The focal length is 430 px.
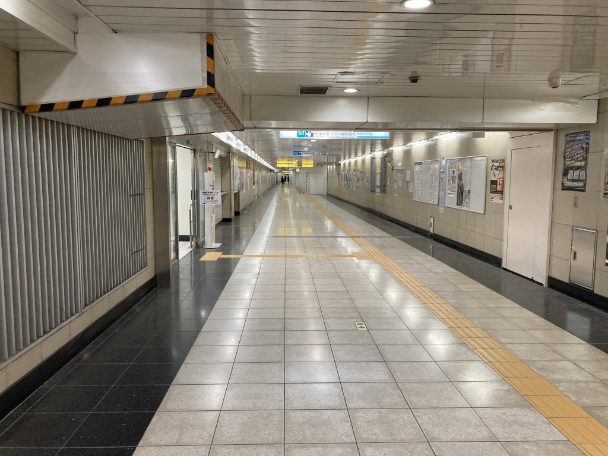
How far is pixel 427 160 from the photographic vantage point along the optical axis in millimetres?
11742

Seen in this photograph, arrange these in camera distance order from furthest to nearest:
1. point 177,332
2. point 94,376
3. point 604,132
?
1. point 604,132
2. point 177,332
3. point 94,376

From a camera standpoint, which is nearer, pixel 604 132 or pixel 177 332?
pixel 177 332

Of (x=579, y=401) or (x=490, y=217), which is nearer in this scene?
(x=579, y=401)

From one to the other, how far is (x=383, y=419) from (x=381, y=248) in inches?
278

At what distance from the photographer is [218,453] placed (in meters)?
2.53

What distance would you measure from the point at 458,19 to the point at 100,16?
2.52 metres

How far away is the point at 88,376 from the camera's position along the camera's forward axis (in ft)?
11.6

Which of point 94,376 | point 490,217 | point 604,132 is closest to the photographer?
point 94,376

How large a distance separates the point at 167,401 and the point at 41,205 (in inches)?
71.5

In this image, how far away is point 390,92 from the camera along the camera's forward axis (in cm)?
577

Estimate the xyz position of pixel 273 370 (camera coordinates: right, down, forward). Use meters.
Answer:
(-0.26, 1.20, 3.64)

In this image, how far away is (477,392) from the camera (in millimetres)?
3299

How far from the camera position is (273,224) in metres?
14.8

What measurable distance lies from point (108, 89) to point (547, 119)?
5.54m

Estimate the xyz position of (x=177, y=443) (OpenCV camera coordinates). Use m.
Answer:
(-0.77, 1.32, 2.62)

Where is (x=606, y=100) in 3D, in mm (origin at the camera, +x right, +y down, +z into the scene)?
(3919, -1658, 5570)

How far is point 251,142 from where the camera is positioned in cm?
1339

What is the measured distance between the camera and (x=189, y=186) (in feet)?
33.3

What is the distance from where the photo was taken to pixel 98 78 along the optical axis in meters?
3.04

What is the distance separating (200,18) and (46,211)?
1.98 m

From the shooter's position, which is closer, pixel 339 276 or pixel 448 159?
pixel 339 276

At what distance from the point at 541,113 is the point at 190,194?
7.37 metres
